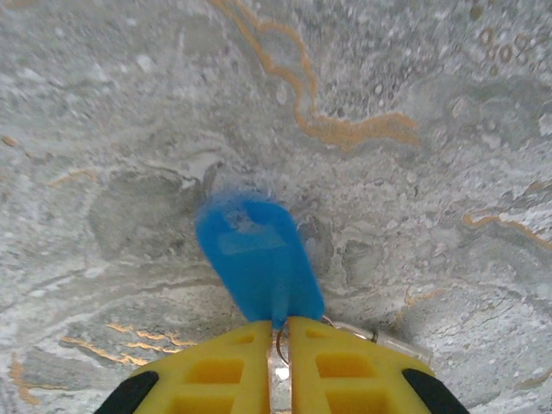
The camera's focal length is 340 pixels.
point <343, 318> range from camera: 99 millimeters
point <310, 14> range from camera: 80 millimeters
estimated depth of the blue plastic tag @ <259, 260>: 87 millimeters
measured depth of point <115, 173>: 82 millimeters
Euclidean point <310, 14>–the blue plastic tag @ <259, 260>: 61 millimeters
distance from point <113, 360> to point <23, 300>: 28 millimeters
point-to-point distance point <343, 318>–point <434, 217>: 39 millimeters
